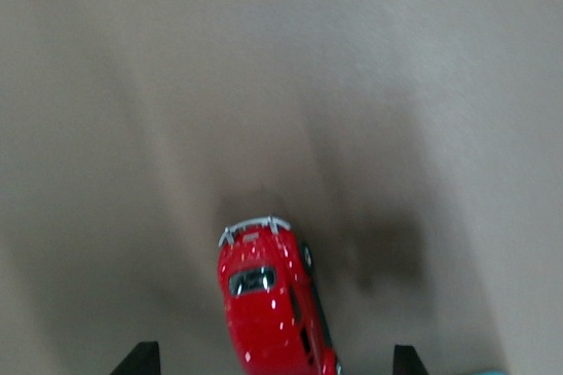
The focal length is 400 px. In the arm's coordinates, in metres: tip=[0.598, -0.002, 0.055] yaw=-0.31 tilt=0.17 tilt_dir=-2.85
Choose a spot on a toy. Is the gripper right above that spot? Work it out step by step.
Toy: at (276, 322)
Where the gripper would land: (290, 325)
Error right in the picture ≈ -0.006 m
Error up in the picture ≈ 0.002 m
Picture right, in the arm's axes = (cos(yaw), sin(yaw)) = (cos(-0.31), sin(-0.31)) = (0.952, -0.305)
Picture up, in the arm's axes = (-sin(yaw), cos(yaw)) = (0.305, 0.952)
Move = error right × picture right + error up × picture up = -0.006 × (0.952, -0.305) + 0.002 × (0.305, 0.952) = (-0.005, 0.004) m
New position = tip + move = (0.598, -0.002) + (-0.005, 0.004) = (0.593, 0.002) m
Distance to move = √((-0.005)² + 0.004²) = 0.006 m
Lined up (within 0.02 m)? 0.006 < 0.02, so yes
